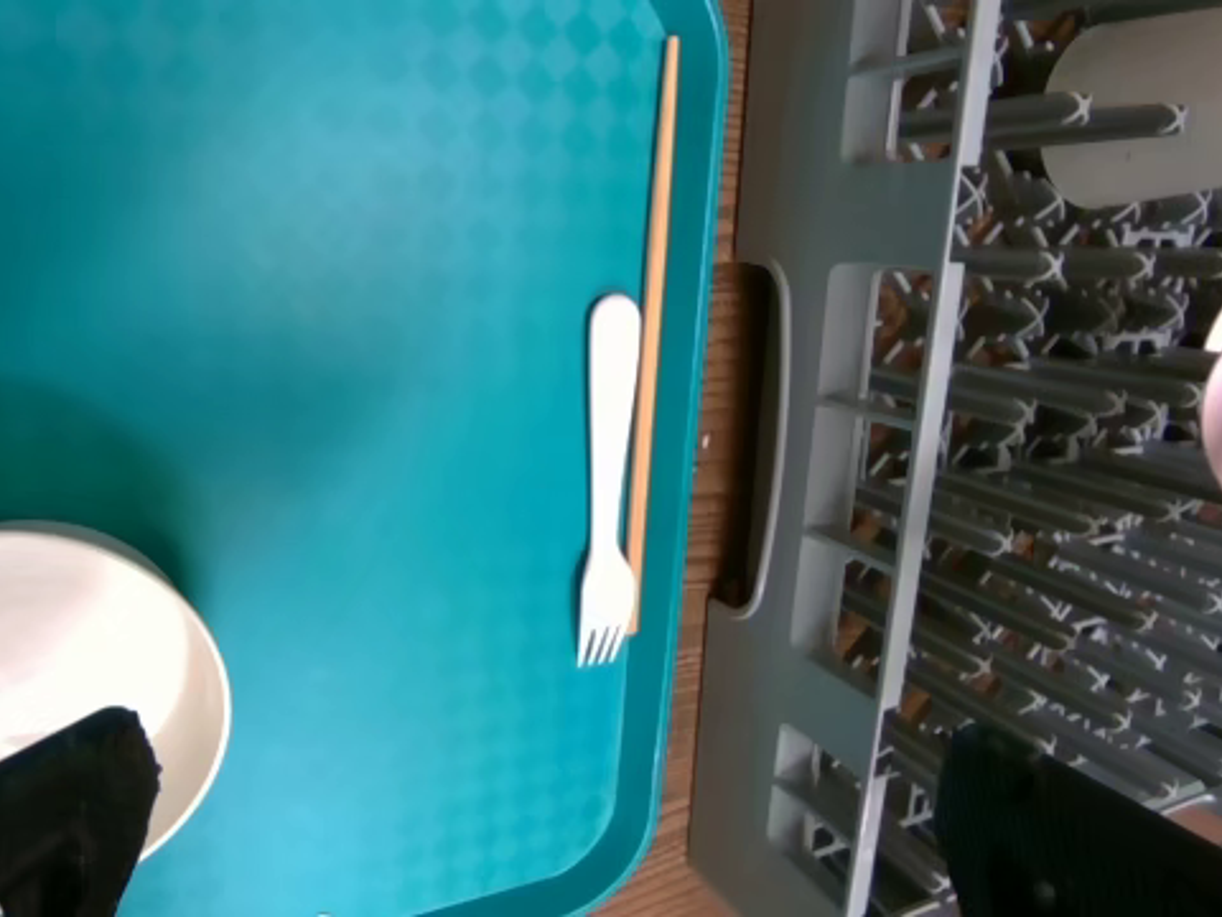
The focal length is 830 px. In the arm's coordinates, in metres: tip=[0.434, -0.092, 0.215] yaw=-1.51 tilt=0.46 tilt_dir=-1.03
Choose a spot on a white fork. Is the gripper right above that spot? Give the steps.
White fork: at (614, 317)
Spot straight below the gripper: (292, 412)
Gap right in the image ≈ 0.121 m
Gap up in the image ≈ 0.031 m
Image right, in the arm's axes = (cos(yaw), sin(yaw)) = (cos(-1.51), sin(-1.51)) = (0.061, -0.998)
Image up, in the arm's axes = (-sin(yaw), cos(yaw)) = (0.998, 0.061)
Move = gap right * image right + gap up * image up = 0.121 * (0.061, -0.998) + 0.031 * (0.998, 0.061) = (0.038, -0.119) m
New position = tip + move = (0.434, -0.092) + (0.038, -0.119) = (0.472, -0.211) m
Length of the move = sqrt(0.038^2 + (-0.119)^2) = 0.125 m
Lined up (within 0.02 m)? 0.125 >= 0.02, so no
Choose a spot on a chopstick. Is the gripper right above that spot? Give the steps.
Chopstick: at (673, 42)
Spot straight below the gripper: (292, 412)
Gap right in the image ≈ 0.142 m
Gap up in the image ≈ 0.131 m
Image right, in the arm's axes = (cos(yaw), sin(yaw)) = (cos(-1.51), sin(-1.51)) = (0.061, -0.998)
Image up, in the arm's axes = (-sin(yaw), cos(yaw)) = (0.998, 0.061)
Move = gap right * image right + gap up * image up = 0.142 * (0.061, -0.998) + 0.131 * (0.998, 0.061) = (0.139, -0.134) m
New position = tip + move = (0.434, -0.092) + (0.139, -0.134) = (0.573, -0.226) m
Length of the move = sqrt(0.139^2 + (-0.134)^2) = 0.193 m
Lined up (within 0.02 m)? 0.193 >= 0.02, so no
